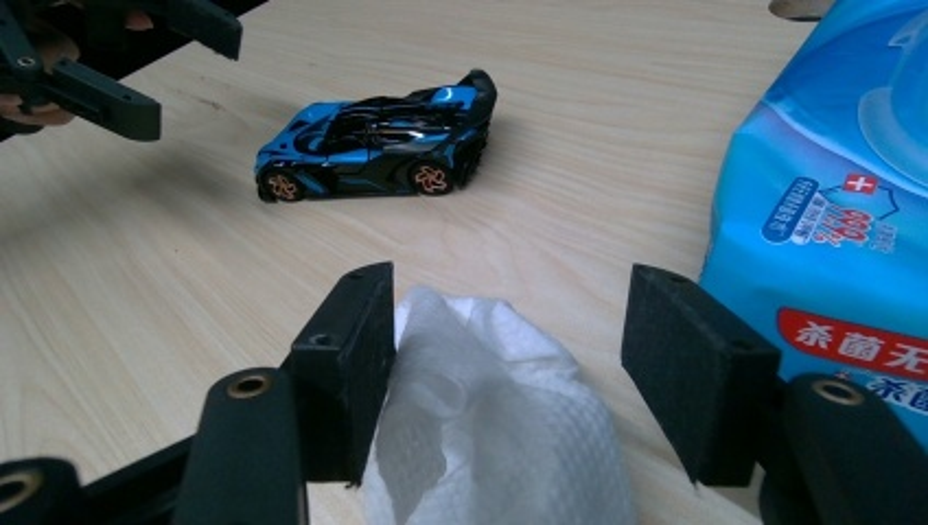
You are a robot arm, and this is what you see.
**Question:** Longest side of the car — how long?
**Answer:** Around 133 millimeters

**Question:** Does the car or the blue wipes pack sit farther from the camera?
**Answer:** The car

